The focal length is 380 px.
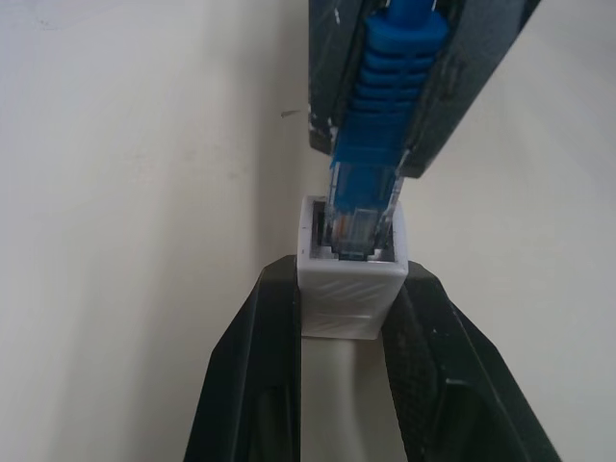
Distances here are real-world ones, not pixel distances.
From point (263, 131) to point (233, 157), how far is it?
15 mm

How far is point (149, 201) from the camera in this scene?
0.115 meters

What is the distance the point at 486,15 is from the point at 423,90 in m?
0.012

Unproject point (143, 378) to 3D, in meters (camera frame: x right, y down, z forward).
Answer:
(-0.040, 0.035, 0.092)

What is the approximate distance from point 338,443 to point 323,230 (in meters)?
0.050

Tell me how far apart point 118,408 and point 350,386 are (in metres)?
0.055

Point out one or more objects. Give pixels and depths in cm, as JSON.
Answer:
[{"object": "white coupler", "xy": [350, 284], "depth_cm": 7.4}]

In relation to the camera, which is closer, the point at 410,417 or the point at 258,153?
the point at 410,417

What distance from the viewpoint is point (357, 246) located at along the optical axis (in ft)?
0.234

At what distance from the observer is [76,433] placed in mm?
86

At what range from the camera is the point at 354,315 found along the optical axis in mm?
83

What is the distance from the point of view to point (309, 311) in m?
0.082

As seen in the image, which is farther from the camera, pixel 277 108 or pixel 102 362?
pixel 277 108

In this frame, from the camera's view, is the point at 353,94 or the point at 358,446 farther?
the point at 358,446

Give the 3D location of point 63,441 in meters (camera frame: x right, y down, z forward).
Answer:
(-0.055, 0.047, 0.085)

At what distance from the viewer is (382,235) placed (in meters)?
0.070

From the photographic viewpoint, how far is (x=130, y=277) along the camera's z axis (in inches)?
4.06

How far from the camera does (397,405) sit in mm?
75
